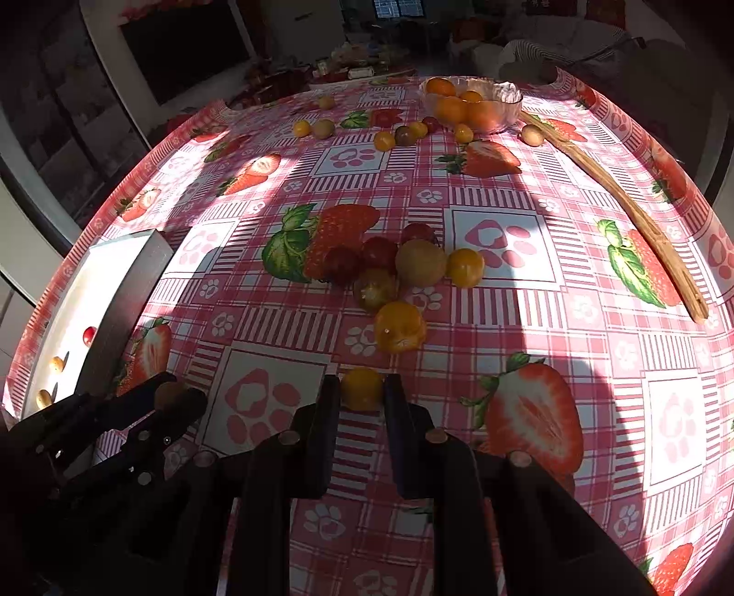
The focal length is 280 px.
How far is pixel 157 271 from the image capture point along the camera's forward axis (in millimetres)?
217

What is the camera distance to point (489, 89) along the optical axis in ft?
0.814

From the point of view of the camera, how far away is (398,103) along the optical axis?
334 mm

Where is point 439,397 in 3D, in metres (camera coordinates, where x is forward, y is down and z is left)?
(0.123, 0.039, -0.037)

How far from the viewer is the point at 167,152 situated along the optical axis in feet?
1.287

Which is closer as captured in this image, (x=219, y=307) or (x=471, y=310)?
(x=471, y=310)

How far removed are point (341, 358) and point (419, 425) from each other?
0.065 m

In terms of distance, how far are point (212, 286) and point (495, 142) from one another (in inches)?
11.90

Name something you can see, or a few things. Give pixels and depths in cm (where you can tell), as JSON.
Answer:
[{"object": "small yellow tomato", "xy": [362, 387], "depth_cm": 11.7}, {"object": "long wooden stick", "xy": [632, 206]}, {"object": "larger orange-yellow tomato", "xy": [399, 326], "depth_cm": 12.4}]

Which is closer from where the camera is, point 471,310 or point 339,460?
point 339,460

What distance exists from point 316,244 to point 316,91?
20.32 inches

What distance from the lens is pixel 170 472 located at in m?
0.122

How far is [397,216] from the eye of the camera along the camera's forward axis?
0.191 m

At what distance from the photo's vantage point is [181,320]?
0.184 m

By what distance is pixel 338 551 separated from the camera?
0.301ft

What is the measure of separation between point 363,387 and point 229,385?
3.27 inches

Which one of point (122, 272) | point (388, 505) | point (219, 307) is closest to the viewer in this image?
point (388, 505)

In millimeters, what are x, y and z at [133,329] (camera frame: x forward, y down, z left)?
(193, 15, 204)
